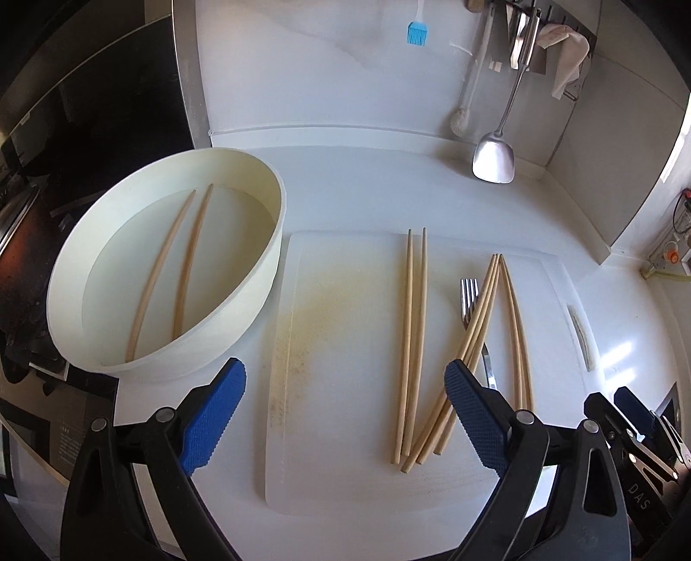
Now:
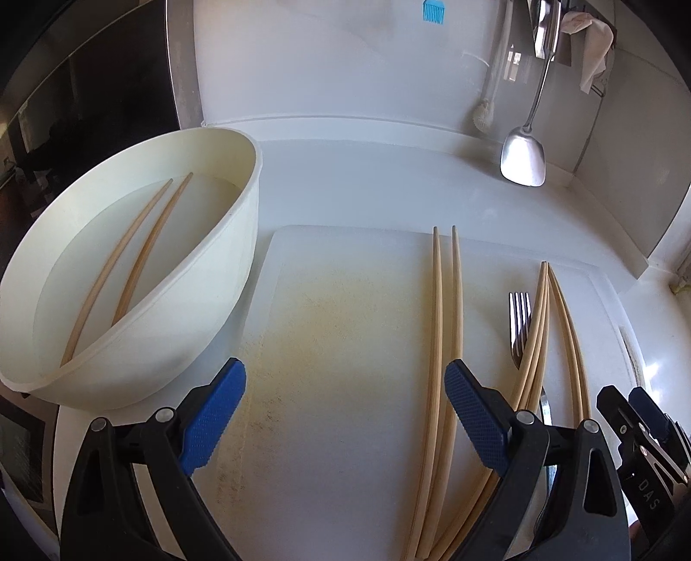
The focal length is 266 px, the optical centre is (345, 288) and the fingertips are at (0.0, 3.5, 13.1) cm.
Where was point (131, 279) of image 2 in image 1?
[182, 280]
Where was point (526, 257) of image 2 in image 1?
[483, 249]
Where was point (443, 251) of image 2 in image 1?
[415, 249]
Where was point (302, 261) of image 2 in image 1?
[314, 259]
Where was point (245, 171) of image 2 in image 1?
[264, 189]
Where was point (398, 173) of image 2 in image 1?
[383, 178]
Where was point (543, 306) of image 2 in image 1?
[489, 288]
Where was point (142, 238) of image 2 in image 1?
[182, 244]
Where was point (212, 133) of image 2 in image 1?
[231, 154]
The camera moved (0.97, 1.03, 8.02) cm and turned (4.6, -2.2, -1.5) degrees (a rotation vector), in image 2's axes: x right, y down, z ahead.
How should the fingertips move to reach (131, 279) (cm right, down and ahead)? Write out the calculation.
In image 1: (182, 280)
Lens distortion: too large to triangulate
Depth ≈ 15.2 cm
Right of the camera ≈ -16.1 cm
Down from the camera ≈ -0.7 cm
Offset = (right, down, depth) - fingertips = (-16.1, -0.7, 15.2) - (0.0, 3.5, 13.1) = (-16.1, -4.2, 2.1) cm
Is that point where the fingertips would close? no
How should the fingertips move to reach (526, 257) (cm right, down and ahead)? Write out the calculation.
In image 1: (483, 249)
Lens distortion: too large to triangulate
Depth ≈ 21.2 cm
Right of the camera ≈ 17.5 cm
Down from the camera ≈ -3.0 cm
Offset = (right, down, depth) - fingertips = (17.5, -3.0, 21.2) - (0.0, 3.5, 13.1) = (17.5, -6.5, 8.1) cm
Is that point where the fingertips would close? no
